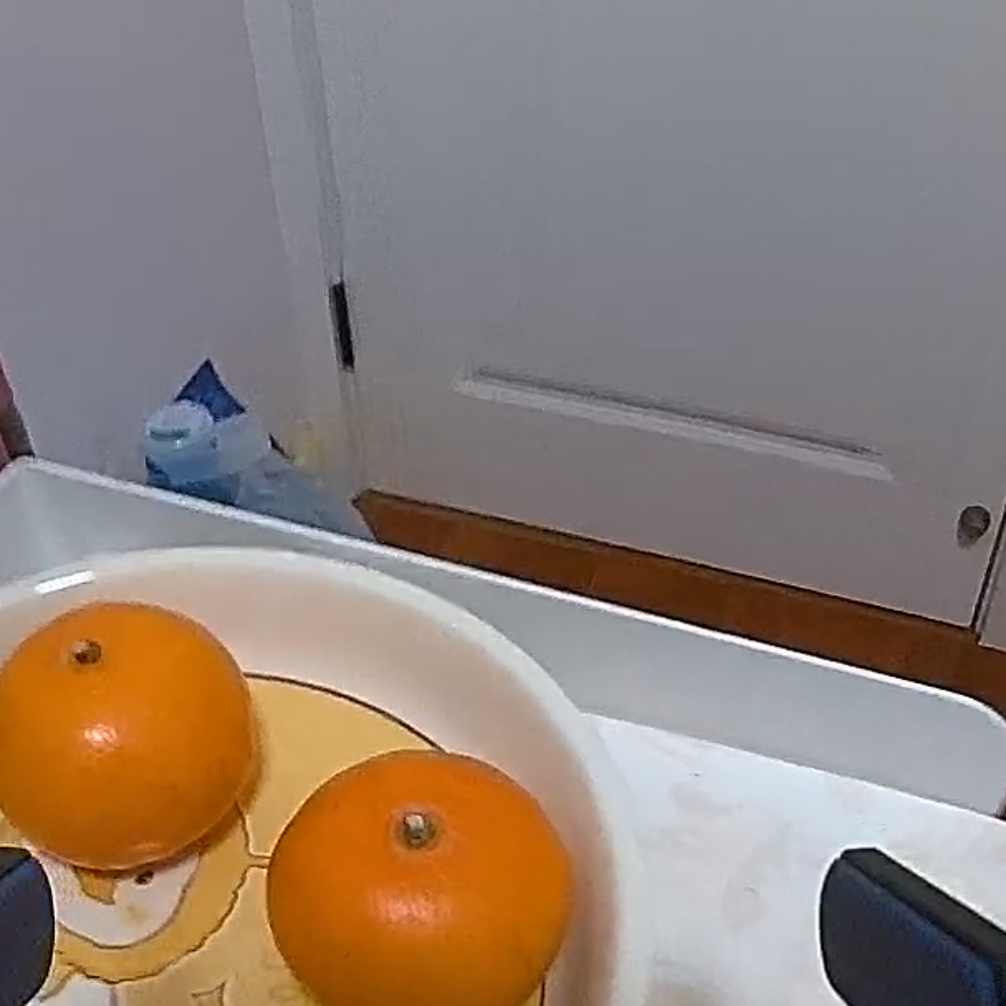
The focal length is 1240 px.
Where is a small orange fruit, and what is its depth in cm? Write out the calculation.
Location: (414, 886)
Opposite edges: (315, 791), (525, 1000)
Size in the image = sqrt((525 - 315)^2 + (1000 - 791)^2) = 296 px
Actual size: about 5.7 cm
Distance = focal length * actual size / size in the image = 1240 * 5.7 / 296 = 23.9 cm
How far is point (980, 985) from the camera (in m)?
0.095
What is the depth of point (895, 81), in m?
0.970
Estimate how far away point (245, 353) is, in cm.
135.8
